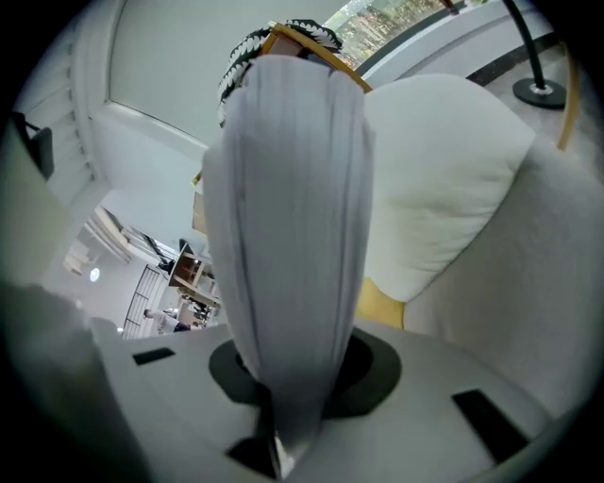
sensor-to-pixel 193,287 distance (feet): 4.9
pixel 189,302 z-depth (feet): 15.3
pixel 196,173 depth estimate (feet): 3.0
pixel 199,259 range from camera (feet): 5.4
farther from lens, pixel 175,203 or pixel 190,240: pixel 190,240
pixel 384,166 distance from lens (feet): 0.6
